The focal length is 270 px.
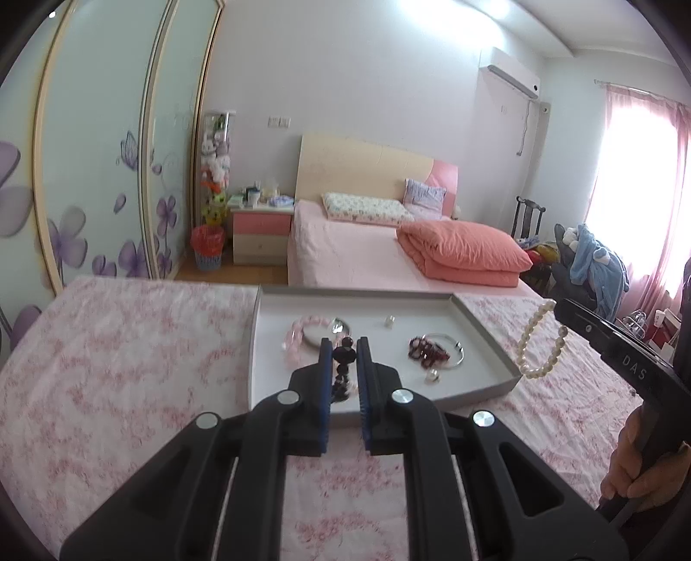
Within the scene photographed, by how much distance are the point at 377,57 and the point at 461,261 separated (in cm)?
189.8

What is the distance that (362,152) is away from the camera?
2043 mm

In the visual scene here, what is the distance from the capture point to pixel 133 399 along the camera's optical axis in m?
0.192

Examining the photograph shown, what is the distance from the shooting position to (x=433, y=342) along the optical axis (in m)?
0.369

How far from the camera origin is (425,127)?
206.9 cm

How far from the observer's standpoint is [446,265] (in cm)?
124.0

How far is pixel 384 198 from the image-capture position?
2258 millimetres

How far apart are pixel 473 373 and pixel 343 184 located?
205.4 centimetres

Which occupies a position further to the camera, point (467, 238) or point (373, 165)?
point (373, 165)

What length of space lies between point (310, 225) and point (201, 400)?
5.061ft

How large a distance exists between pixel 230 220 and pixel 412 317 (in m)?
1.875

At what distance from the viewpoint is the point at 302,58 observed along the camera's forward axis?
1.573m

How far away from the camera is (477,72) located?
1.801m

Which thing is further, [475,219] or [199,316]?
[475,219]

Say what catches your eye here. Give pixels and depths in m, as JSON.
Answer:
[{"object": "shallow grey cardboard tray", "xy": [432, 323], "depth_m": 0.411}]

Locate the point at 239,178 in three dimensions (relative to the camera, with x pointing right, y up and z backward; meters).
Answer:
(-0.879, 0.869, -1.985)

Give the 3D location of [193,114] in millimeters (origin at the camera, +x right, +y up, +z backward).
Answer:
(-1185, 1314, -1529)

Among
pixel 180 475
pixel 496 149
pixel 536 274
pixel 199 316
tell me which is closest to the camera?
pixel 180 475
